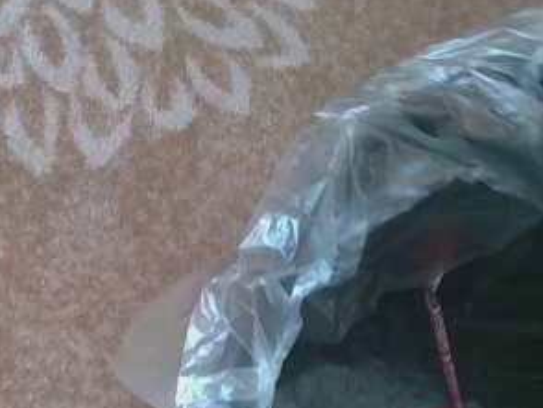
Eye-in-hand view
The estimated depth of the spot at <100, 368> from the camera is 39.6 centimetres.
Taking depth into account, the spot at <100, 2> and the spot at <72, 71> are 5.5 centimetres apart.
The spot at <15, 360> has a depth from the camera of 38.3 centimetres.
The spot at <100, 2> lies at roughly 48.2 centimetres from the camera.
